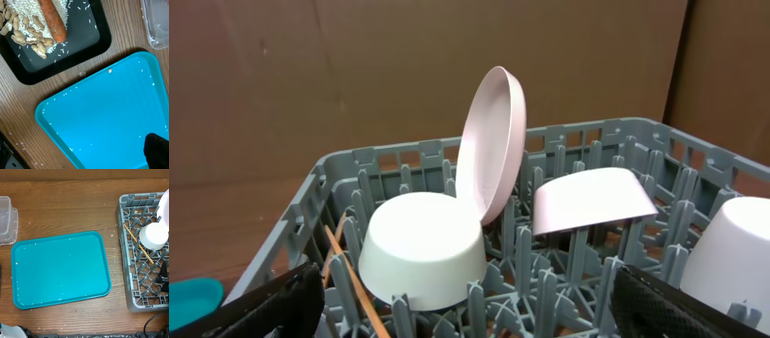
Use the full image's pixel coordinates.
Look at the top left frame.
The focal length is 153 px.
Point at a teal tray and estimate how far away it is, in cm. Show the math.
Position in the image: (119, 112)
Opposite edges: (62, 151), (167, 96)
Span in pixels = √((167 − 62)² + (151 − 96)²) = 119 px
True span ≈ 30.9 cm
Depth = focal length × true span ÷ span in pixels = 153 × 30.9 ÷ 119 = 39.7 cm
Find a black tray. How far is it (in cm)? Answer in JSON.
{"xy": [76, 51], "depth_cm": 30.8}
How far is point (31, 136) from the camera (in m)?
0.396
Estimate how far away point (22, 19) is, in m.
0.260
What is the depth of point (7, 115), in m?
0.357
